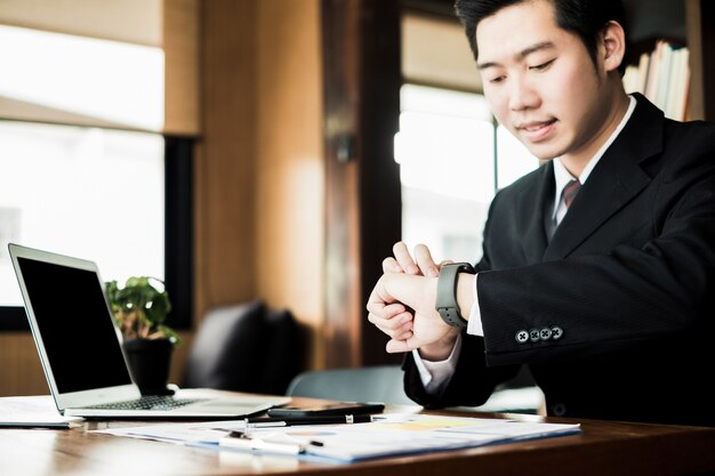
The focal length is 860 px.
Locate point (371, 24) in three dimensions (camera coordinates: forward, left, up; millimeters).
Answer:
(3775, -63, 942)

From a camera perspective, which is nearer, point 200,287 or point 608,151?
point 608,151

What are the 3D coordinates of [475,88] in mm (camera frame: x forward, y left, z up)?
(6074, -838, 1061)

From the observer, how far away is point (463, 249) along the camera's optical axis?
20.6 feet

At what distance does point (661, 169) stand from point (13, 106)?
10.8ft

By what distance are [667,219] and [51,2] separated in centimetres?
348

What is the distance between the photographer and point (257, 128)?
180 inches

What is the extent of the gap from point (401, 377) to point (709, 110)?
1.05 meters

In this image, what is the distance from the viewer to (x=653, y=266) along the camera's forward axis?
1173 millimetres

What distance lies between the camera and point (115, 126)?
4176 mm

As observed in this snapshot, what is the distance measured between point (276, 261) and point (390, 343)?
3016 mm

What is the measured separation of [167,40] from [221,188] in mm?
796

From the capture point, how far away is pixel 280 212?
436 centimetres

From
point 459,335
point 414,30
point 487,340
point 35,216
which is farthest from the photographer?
point 414,30

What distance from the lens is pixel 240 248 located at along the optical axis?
4.49 m

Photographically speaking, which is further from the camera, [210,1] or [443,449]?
[210,1]

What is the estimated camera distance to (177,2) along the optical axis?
14.4 feet

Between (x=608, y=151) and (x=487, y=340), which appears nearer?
(x=487, y=340)

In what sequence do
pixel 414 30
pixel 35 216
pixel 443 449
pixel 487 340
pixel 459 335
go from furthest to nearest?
1. pixel 414 30
2. pixel 35 216
3. pixel 459 335
4. pixel 487 340
5. pixel 443 449

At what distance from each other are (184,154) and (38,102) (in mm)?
750

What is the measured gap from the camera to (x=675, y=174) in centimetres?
139

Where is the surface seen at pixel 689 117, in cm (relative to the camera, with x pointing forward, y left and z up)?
(224, -87, 32)

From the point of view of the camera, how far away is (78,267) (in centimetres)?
169
